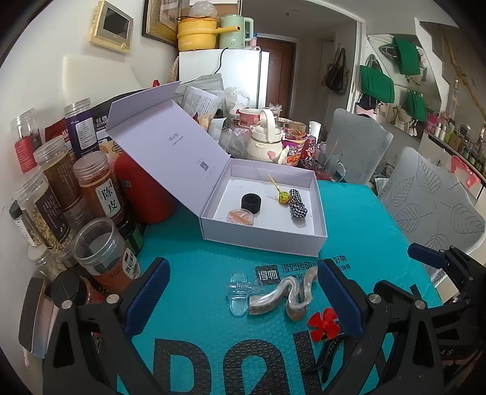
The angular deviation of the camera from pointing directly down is 52 deg.
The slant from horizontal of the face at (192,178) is 46 deg.
